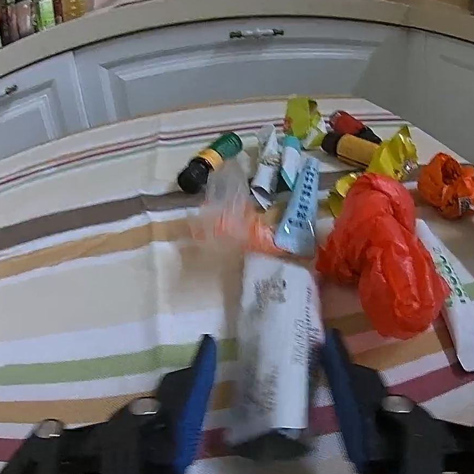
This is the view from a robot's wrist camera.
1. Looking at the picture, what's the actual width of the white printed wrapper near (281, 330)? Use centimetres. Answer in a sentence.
The white printed wrapper near (281, 330) is approximately 2.8 centimetres in width.
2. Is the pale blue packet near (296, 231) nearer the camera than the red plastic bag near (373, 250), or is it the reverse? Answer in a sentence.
Measured from the camera, the closer of the pale blue packet near (296, 231) and the red plastic bag near (373, 250) is the red plastic bag.
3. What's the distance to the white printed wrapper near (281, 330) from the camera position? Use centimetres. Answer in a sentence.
The camera sees the white printed wrapper near (281, 330) at a depth of 11.9 centimetres.
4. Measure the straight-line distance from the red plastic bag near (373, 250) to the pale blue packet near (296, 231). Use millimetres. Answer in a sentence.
distance from the red plastic bag near (373, 250) to the pale blue packet near (296, 231) is roughly 63 millimetres
